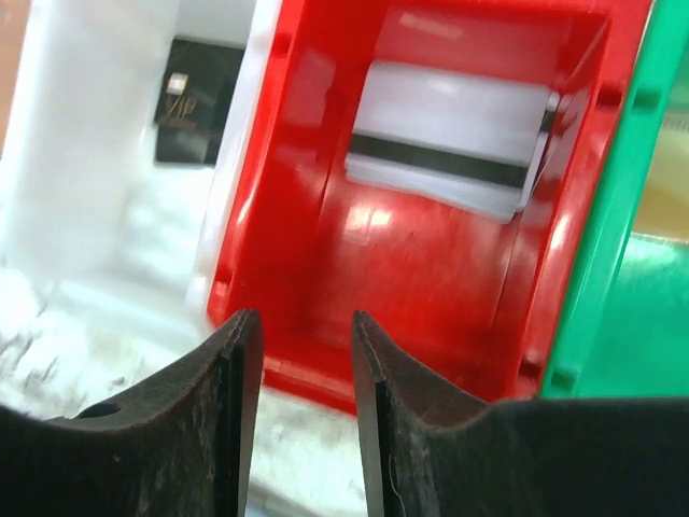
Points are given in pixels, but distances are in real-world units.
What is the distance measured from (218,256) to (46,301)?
190 mm

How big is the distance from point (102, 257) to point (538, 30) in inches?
9.67

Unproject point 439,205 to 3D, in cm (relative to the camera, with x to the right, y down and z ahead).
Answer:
(4.6, -2.6, 23.1)

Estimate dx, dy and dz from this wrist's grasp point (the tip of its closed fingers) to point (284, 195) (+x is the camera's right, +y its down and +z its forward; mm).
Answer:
(-13, -46, 48)

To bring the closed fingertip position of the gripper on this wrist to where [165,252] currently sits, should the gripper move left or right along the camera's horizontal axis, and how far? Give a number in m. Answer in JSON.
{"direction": "left", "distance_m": 0.093}

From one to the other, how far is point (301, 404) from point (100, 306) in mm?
117

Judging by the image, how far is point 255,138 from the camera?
0.566ft

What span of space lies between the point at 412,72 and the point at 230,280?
0.445 feet

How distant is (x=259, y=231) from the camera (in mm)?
184

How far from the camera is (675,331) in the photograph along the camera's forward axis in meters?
0.21

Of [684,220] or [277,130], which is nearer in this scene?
[277,130]

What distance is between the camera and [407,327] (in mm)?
235

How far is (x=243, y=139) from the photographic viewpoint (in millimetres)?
174

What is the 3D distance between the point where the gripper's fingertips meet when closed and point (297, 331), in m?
0.10

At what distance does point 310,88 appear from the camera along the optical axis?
7.47 inches

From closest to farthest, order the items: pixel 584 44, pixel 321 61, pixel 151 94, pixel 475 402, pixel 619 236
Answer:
pixel 475 402
pixel 619 236
pixel 584 44
pixel 321 61
pixel 151 94

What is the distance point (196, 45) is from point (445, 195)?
0.16 meters

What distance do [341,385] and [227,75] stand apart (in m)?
0.18

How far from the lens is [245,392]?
0.12m

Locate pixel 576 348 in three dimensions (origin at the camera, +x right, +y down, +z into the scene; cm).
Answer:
(7.2, 2.8, 14.8)

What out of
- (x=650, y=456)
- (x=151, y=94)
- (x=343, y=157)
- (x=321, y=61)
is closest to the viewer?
(x=650, y=456)

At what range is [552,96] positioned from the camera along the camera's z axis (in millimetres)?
214

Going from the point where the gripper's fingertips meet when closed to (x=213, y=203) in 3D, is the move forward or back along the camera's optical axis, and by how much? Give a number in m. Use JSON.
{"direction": "forward", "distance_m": 0.029}

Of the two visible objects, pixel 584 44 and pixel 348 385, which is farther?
pixel 348 385

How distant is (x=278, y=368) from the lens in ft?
0.68

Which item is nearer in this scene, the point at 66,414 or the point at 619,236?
the point at 619,236

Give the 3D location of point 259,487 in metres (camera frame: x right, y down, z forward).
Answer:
(-0.048, 0.129, 0.259)
